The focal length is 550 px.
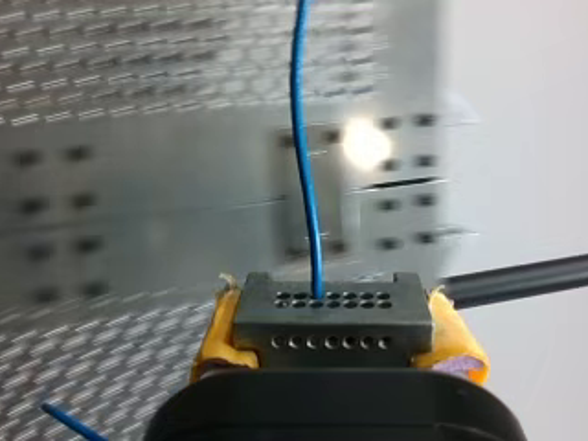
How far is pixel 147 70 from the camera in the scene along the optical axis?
37.0 cm

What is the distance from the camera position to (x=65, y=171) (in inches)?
14.60

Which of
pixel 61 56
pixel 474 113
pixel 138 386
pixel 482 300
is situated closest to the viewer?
pixel 61 56

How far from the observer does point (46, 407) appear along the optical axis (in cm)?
38.7

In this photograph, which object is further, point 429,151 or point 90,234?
point 429,151

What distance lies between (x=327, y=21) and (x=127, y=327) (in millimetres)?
254

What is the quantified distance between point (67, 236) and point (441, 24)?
29.8 cm

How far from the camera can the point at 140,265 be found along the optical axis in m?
0.389

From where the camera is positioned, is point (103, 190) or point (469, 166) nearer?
point (103, 190)

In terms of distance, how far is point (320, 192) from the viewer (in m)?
0.398

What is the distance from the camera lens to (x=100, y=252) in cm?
38.2

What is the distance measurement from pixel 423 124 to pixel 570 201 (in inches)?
6.68

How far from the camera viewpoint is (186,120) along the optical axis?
379 millimetres

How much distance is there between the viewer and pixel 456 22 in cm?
42.0

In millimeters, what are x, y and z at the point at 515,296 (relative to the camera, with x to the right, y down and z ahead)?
(195, 67, 478)

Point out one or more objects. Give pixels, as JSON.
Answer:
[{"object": "connector", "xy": [333, 320]}]

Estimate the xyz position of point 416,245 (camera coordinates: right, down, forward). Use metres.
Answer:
(0.094, 0.019, 0.422)

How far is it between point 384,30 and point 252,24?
3.65 inches
